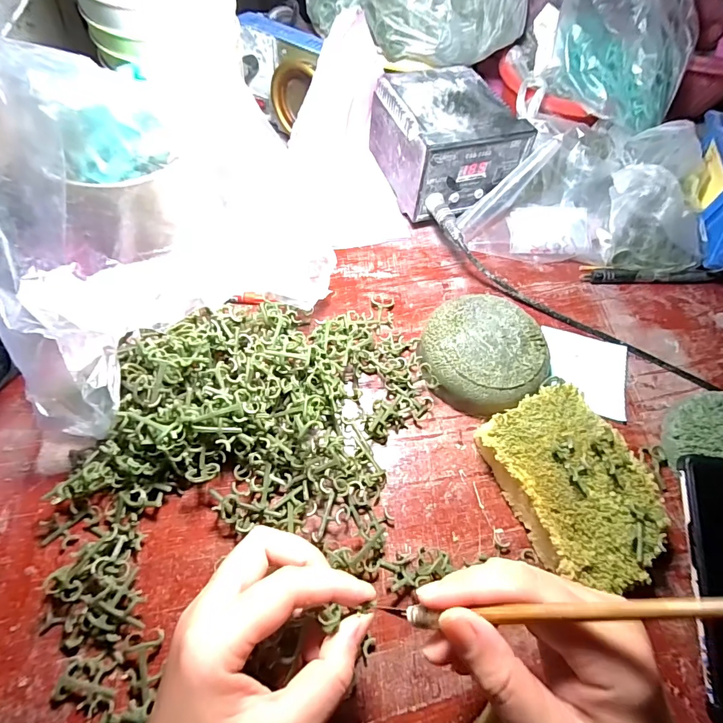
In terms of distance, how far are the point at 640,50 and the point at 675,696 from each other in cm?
54.9

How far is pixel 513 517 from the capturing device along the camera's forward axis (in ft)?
0.982

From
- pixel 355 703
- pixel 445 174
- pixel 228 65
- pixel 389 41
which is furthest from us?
pixel 389 41

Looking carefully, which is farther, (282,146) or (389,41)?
(389,41)

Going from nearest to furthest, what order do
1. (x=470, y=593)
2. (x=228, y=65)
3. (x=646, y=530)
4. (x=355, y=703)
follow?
(x=470, y=593) < (x=355, y=703) < (x=646, y=530) < (x=228, y=65)

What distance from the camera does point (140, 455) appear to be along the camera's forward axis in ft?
0.901

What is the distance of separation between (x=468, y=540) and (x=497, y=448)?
0.070 meters

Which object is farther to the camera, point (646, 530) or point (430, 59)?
point (430, 59)

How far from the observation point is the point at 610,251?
16.29 inches

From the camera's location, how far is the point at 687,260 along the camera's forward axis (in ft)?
1.320

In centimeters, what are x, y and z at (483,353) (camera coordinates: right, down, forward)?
(9.8, -0.7, 32.4)

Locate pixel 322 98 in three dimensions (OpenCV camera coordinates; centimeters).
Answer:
(-3.6, -24.3, 37.3)

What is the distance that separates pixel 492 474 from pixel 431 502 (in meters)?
0.054

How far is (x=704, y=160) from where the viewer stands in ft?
1.448

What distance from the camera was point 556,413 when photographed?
302 mm

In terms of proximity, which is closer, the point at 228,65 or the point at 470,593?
the point at 470,593

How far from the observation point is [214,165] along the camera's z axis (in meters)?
0.338

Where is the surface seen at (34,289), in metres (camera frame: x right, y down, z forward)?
(-0.207, -0.046, 0.257)

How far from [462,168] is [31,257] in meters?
0.355

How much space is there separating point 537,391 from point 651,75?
1.195 ft

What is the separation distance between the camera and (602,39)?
1.363 feet

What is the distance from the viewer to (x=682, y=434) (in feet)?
1.072

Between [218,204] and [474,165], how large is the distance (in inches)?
9.54
